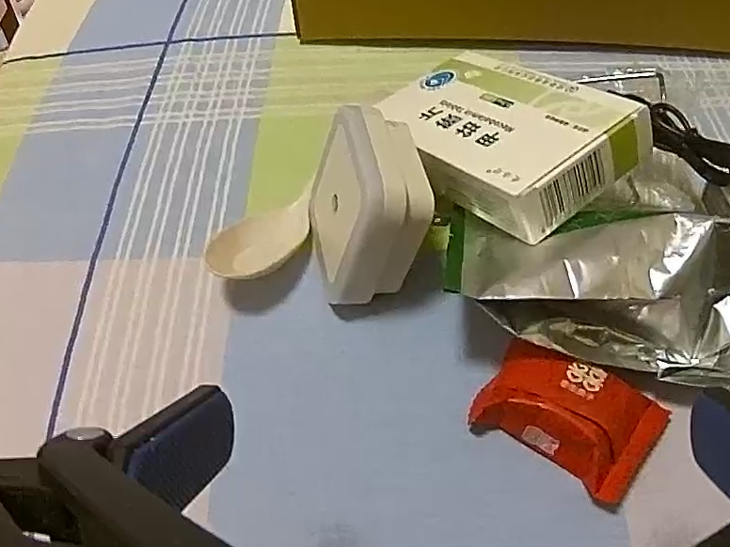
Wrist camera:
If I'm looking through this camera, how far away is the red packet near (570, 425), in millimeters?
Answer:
230mm
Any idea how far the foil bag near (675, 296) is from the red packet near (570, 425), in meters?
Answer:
0.06m
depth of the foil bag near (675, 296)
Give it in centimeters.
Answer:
25cm
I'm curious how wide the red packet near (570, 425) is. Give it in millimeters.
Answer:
38mm
